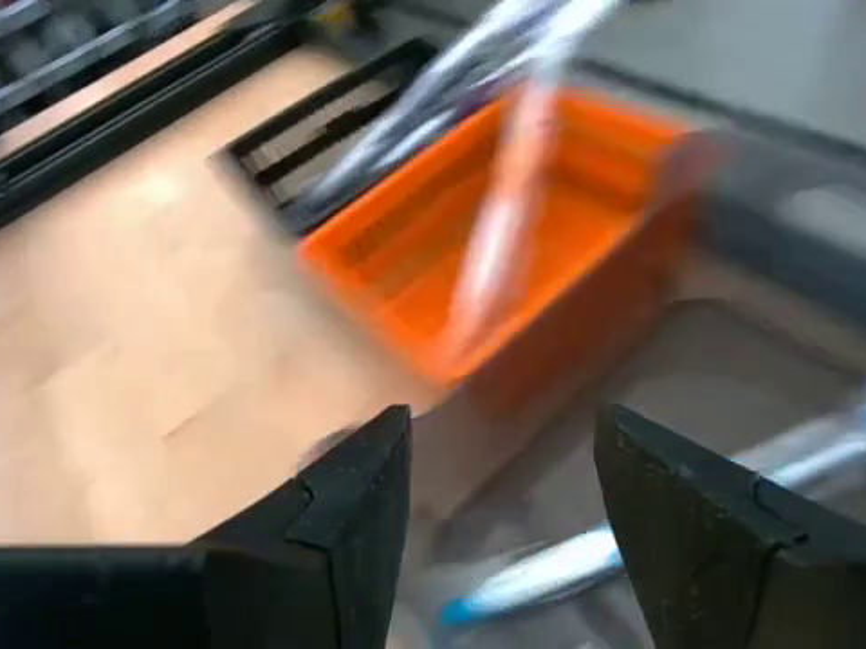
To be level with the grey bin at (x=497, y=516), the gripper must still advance 89 millimetres.
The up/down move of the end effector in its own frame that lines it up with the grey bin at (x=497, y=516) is 93 millimetres down.
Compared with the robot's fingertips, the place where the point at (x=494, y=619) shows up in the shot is lower.
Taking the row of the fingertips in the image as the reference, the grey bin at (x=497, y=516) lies below it.
